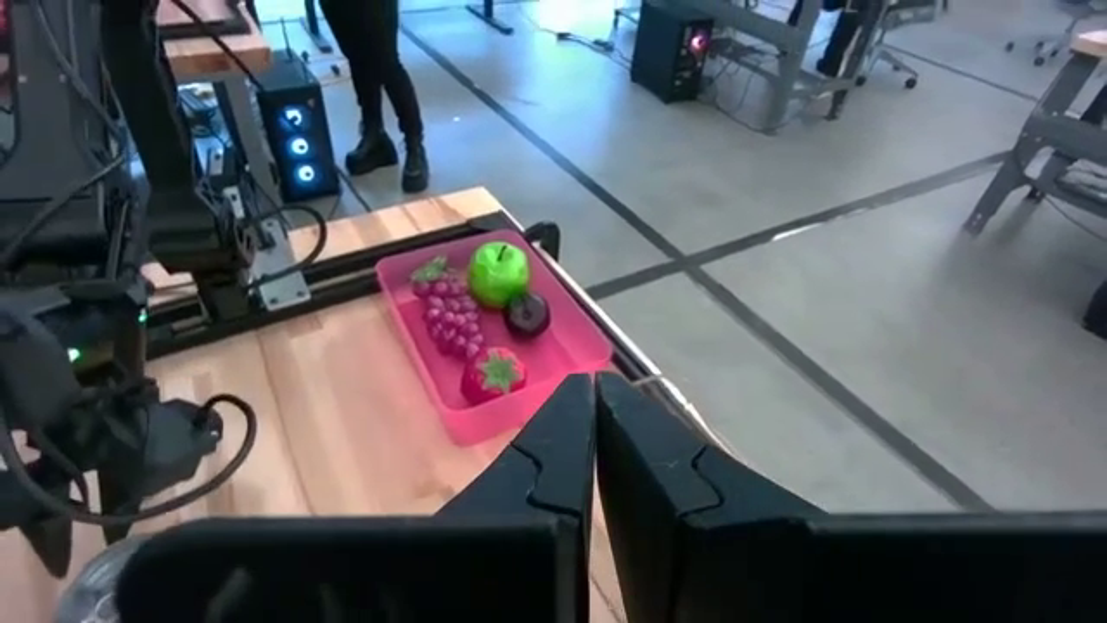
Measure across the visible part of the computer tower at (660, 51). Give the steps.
Actual size ≈ 46.2 cm
Edge pixels: (635, 46), (705, 60)
Size in the image = √((705 − 635)² + (60 − 46)²) = 71 px
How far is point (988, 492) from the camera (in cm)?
155.2
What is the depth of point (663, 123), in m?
3.269
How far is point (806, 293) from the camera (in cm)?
216.0
